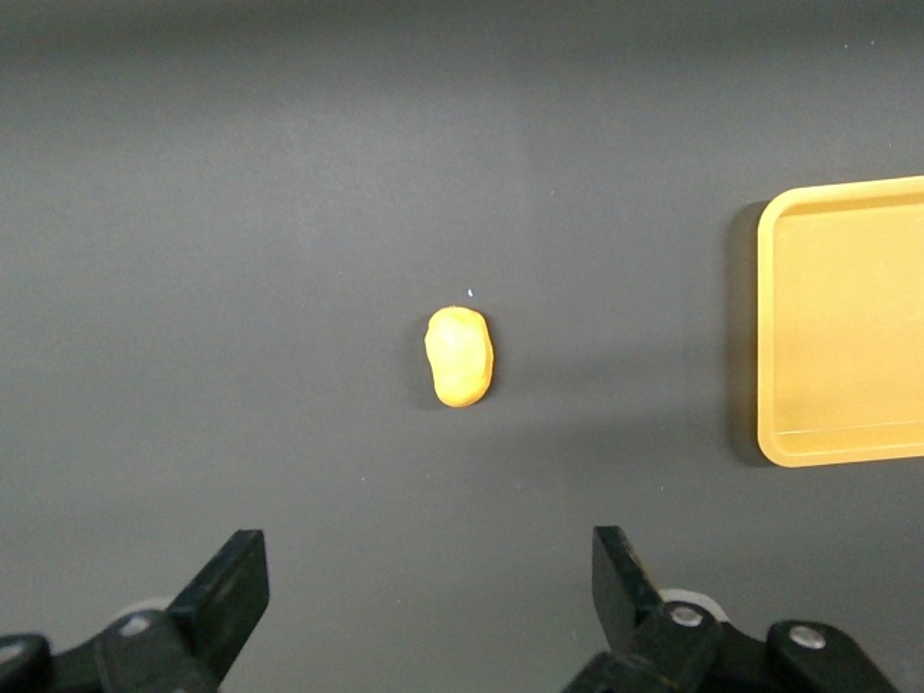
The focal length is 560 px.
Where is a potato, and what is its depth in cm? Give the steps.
Position in the image: (458, 357)
Edges: (449, 306), (471, 404)
Size in the image = sqrt((471 - 449)**2 + (404 - 306)**2) = 100 px
Actual size ~ 9.2 cm
Distance from the camera = focal length * actual size / size in the image = 560 * 9.2 / 100 = 51.5 cm
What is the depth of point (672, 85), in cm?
50.2
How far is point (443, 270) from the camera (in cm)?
53.6
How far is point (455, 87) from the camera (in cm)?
50.5
